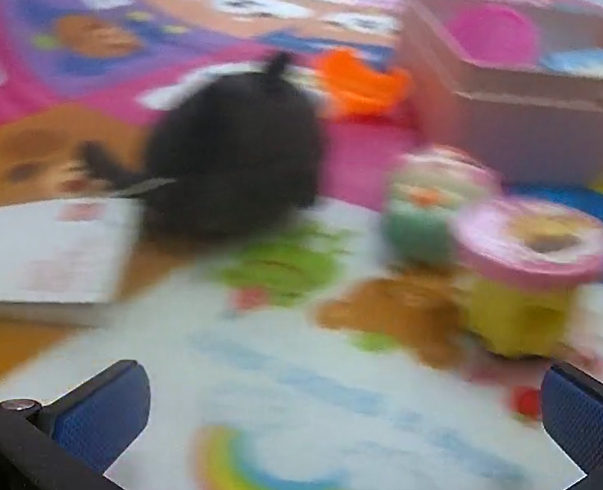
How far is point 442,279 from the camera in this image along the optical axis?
0.240m

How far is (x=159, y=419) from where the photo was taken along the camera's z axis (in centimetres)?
17.7

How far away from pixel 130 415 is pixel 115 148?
0.768ft

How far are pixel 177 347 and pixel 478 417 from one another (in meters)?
0.102

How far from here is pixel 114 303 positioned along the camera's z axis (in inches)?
8.79

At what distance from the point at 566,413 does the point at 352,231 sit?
0.162m

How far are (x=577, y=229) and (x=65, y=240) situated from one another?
193 millimetres

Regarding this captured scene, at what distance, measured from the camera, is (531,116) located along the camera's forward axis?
0.291m

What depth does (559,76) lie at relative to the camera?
28.3cm

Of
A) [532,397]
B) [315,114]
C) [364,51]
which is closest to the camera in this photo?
[532,397]

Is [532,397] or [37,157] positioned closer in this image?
[532,397]

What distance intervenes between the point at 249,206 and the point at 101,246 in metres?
0.061

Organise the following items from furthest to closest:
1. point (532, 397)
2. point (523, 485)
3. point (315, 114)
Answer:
point (315, 114) → point (532, 397) → point (523, 485)

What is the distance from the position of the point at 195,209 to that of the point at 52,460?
0.161m

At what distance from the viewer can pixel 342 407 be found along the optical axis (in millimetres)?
183

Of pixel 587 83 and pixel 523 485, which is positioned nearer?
pixel 523 485

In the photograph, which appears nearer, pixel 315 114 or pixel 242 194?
pixel 242 194

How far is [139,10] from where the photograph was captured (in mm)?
546

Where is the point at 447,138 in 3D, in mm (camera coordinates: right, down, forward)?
(74, -54, 304)

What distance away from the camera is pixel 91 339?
0.673 feet

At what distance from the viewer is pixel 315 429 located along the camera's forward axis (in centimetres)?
17.5

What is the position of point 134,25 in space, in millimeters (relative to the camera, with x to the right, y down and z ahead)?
(-153, -195, 516)

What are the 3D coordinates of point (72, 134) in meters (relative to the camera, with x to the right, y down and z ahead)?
(-0.138, -0.065, 0.347)
